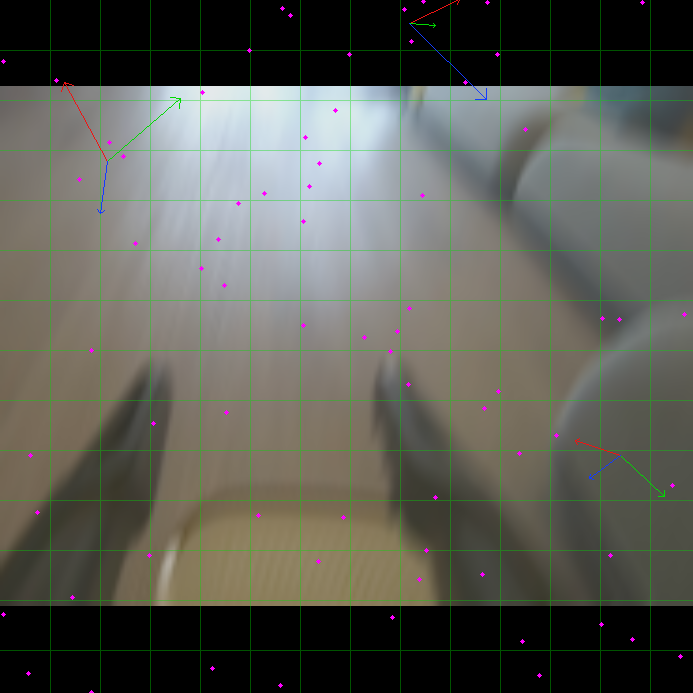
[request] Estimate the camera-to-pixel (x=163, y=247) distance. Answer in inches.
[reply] ~43.1 inches.
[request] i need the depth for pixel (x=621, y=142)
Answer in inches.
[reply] ~59.9 inches.
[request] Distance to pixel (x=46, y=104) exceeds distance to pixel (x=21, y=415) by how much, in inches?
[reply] ~37.0 inches.
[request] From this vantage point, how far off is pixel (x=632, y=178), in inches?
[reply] ~51.7 inches.
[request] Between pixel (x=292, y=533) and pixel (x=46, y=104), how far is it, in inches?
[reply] ~68.5 inches.
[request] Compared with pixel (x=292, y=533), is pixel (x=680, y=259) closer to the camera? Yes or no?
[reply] No.
